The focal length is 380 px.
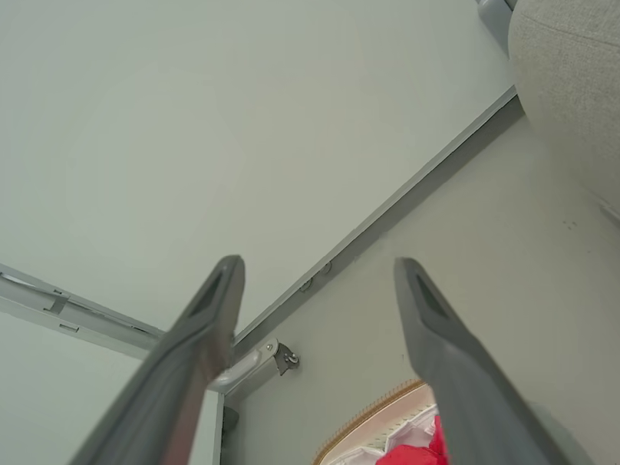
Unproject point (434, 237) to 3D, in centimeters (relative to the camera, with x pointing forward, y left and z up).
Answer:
(73.1, -24.0, -1.0)

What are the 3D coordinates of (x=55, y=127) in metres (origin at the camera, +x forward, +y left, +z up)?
(0.618, 0.424, 0.175)

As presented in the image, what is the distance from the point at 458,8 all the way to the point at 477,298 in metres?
0.45

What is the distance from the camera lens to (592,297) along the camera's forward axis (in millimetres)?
474

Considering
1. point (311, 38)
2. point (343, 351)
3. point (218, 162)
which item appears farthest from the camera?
point (343, 351)

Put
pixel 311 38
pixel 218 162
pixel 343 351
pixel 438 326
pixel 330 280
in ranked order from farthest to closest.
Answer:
pixel 330 280
pixel 343 351
pixel 218 162
pixel 311 38
pixel 438 326

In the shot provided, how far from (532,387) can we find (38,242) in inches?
35.05

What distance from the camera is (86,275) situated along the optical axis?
81.3 cm

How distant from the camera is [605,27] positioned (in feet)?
0.83

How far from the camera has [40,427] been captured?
0.61m

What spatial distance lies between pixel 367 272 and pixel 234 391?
1.657ft

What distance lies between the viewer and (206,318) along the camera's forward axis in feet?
0.28

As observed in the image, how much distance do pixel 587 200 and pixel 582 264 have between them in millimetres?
102

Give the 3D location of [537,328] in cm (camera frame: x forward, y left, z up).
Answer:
(50.7, -30.7, -13.0)

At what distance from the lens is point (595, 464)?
39.2cm

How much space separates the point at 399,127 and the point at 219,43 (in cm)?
33.5

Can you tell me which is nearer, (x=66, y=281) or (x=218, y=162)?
(x=218, y=162)

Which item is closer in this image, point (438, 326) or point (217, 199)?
point (438, 326)

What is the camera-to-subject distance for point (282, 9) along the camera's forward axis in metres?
0.56

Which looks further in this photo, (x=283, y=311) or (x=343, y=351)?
(x=283, y=311)

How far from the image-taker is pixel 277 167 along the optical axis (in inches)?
27.94

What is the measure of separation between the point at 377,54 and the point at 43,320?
794mm

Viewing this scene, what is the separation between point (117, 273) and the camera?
0.82 metres
